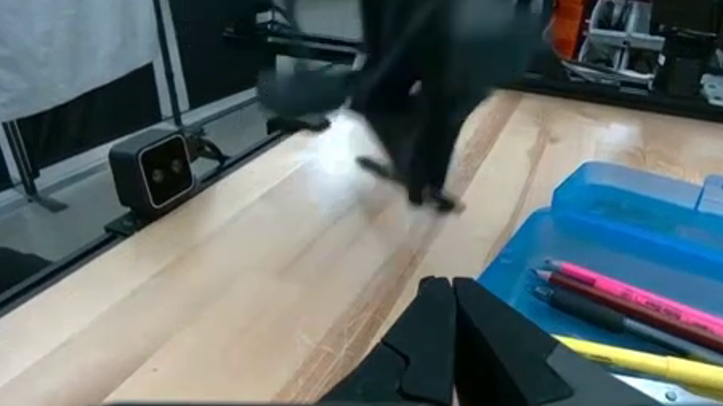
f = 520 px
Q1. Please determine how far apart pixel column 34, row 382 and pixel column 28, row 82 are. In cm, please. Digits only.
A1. 212.3

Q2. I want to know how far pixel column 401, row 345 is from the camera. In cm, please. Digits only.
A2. 7.3

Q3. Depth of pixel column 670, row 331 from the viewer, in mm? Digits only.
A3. 263

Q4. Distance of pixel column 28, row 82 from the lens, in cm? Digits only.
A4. 200.7

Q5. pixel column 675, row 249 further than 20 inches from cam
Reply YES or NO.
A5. NO.

